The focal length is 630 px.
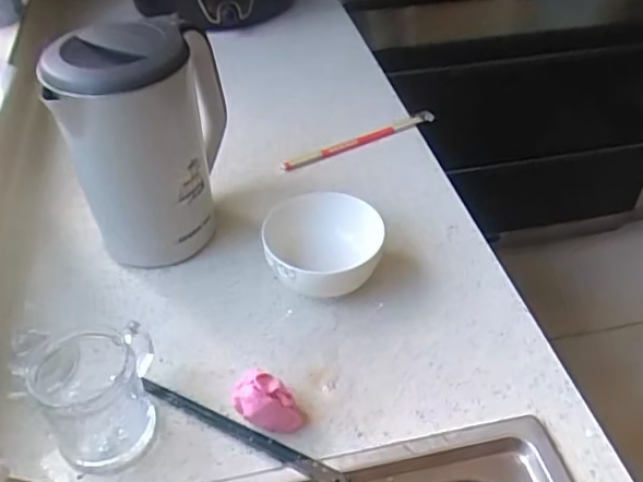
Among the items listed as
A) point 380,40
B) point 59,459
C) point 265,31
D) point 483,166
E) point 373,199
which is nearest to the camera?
point 59,459

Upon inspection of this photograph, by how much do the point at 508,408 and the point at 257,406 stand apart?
0.23 m

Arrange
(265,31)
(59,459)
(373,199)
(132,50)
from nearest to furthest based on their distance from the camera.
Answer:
(59,459), (132,50), (373,199), (265,31)

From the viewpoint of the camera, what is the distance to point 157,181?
2.079ft

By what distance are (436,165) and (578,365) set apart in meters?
1.20

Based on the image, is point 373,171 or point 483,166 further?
point 483,166

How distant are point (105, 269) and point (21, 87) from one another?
216mm

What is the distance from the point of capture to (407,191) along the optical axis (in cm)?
81.1

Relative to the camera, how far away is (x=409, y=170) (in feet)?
2.81

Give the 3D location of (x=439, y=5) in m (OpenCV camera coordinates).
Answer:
(0.282, -0.563, 1.513)

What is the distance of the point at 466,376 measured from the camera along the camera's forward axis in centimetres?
60.0

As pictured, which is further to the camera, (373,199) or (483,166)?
(483,166)

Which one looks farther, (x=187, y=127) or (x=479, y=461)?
(x=187, y=127)

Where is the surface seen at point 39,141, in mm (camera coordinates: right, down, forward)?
(-318, -113, 715)

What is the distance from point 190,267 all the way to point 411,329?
258 mm

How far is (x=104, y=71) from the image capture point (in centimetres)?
59.2

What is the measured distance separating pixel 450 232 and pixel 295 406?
0.32 metres

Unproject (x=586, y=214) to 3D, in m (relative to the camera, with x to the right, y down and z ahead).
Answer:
(0.837, -0.084, 1.994)

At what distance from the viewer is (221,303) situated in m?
0.67

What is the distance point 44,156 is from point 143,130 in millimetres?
197

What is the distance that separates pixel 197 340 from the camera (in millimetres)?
627

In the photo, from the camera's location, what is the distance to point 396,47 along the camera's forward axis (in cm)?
147.2

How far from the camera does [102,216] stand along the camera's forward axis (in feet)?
2.21
